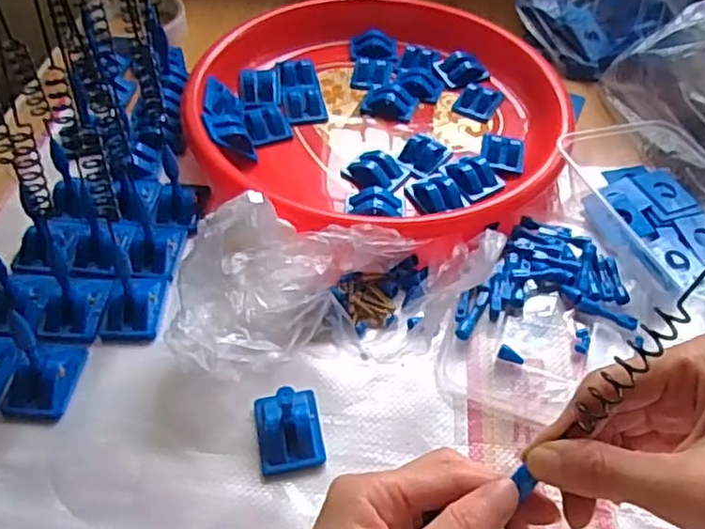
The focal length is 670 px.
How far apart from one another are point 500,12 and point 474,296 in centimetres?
39.4

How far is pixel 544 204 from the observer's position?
19.41 inches

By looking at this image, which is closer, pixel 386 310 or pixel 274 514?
pixel 274 514

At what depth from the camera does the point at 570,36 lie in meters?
0.613

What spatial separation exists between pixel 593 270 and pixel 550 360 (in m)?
0.077

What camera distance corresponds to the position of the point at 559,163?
47.4cm

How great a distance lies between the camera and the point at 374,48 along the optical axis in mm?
622

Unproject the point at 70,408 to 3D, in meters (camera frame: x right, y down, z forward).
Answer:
(-0.155, 0.079, 0.384)

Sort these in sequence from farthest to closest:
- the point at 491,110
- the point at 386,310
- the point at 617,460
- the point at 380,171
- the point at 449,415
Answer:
the point at 491,110
the point at 380,171
the point at 386,310
the point at 449,415
the point at 617,460

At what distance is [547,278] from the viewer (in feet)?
1.470

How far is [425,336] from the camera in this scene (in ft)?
1.278

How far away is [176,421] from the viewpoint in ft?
1.246

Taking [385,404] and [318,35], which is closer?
[385,404]

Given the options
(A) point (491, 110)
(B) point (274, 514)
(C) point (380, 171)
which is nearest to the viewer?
(B) point (274, 514)

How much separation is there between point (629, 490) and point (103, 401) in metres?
0.282

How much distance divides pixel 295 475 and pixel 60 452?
0.409ft

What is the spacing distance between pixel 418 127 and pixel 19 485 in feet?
1.252

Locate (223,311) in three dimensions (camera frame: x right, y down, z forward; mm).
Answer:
(-73, 27, 392)

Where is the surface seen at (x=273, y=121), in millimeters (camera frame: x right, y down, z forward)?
(-63, -115, 538)

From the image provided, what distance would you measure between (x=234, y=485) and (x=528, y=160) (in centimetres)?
32.8

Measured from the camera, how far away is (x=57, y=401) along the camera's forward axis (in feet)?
1.251

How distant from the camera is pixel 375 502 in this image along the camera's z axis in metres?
0.271
